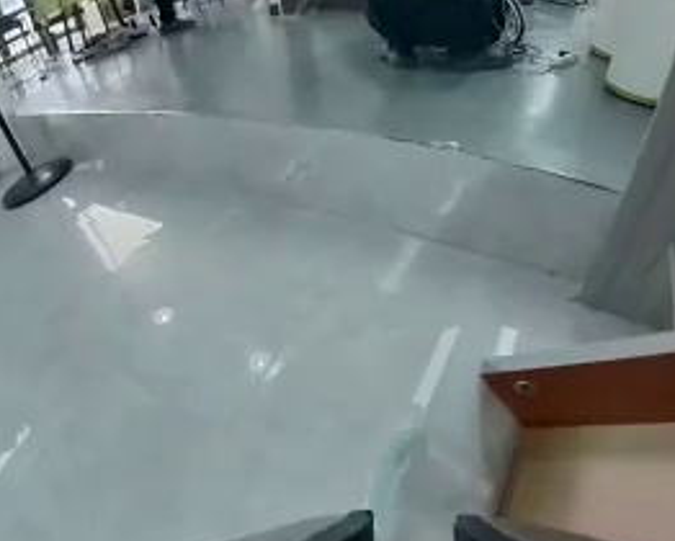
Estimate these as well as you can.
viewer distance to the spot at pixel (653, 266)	67.5 centimeters
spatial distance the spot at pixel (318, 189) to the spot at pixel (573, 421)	110.8 centimeters
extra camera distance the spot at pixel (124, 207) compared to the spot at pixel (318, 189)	25.9 centimeters
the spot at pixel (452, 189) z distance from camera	97.6 centimeters
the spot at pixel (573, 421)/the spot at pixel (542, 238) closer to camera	the spot at pixel (573, 421)
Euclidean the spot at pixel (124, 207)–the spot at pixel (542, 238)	146.7 centimeters
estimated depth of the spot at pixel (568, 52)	156.5 centimeters
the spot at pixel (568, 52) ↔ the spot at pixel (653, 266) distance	142.8 centimeters
